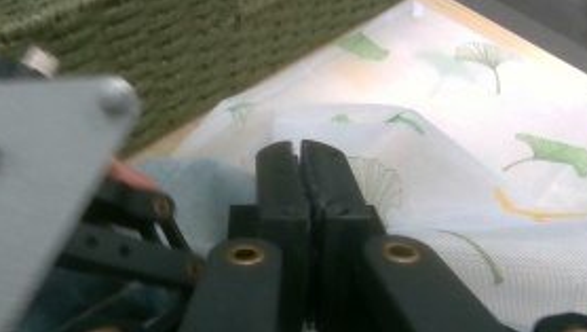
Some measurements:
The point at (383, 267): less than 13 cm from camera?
yes
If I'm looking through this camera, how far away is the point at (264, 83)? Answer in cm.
~35.0 cm
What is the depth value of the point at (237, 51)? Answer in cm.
~31.0 cm
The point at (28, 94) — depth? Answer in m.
~0.058 m
